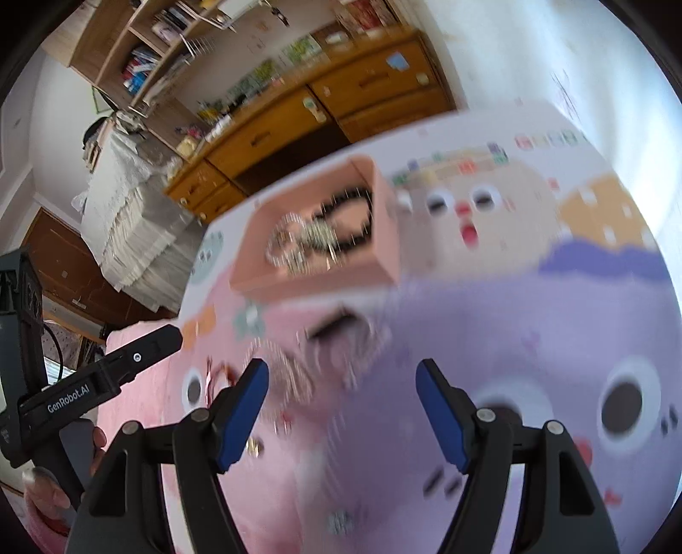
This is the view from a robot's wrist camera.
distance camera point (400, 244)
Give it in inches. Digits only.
9.0
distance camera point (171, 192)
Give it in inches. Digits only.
36.7
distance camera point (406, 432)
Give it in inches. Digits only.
6.3
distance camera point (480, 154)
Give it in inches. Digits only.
8.7
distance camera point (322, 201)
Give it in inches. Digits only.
11.8
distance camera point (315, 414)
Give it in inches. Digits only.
7.9
